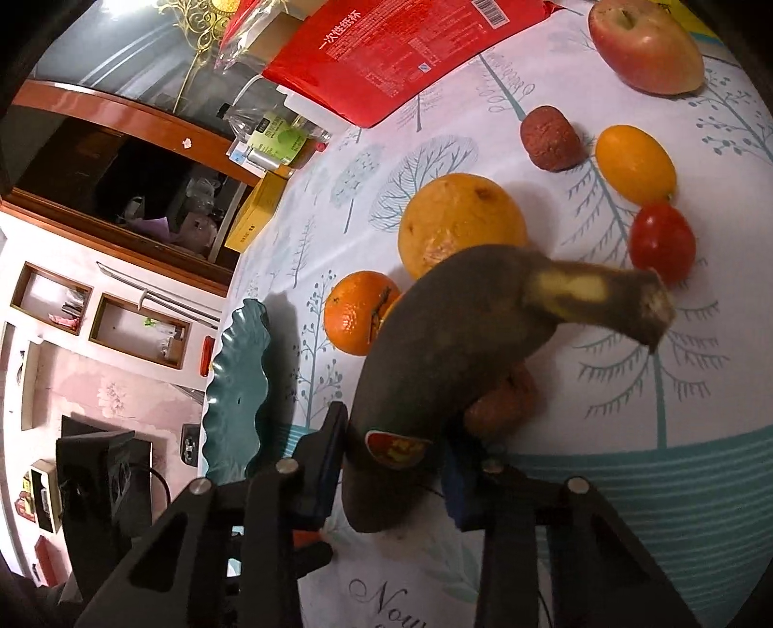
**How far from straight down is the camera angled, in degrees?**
51

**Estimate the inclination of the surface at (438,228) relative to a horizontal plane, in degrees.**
17

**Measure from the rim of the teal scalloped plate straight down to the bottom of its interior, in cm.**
2

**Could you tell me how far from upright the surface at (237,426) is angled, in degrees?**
88

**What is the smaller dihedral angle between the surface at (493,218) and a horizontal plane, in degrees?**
59

